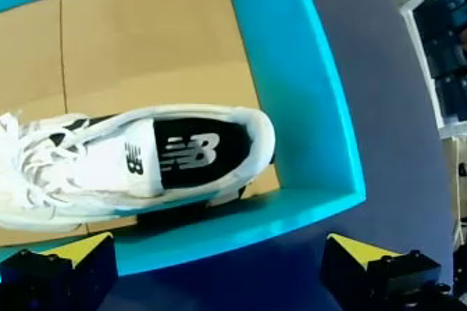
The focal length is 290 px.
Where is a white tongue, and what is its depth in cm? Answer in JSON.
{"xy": [120, 163], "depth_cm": 19.0}
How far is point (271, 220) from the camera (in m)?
0.176
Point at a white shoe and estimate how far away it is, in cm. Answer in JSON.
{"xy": [54, 174], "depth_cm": 18.9}
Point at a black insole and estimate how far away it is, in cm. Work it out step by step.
Location: (196, 146)
Endpoints: (201, 118), (205, 182)
Apparent size = √((205 − 201)² + (182 − 118)²) = 64 px
Real size ≈ 4.8 cm
Depth = focal length × real size / apparent size = 290 × 4.8 / 64 = 21.8 cm
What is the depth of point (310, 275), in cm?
30.9
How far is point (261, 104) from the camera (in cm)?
31.7
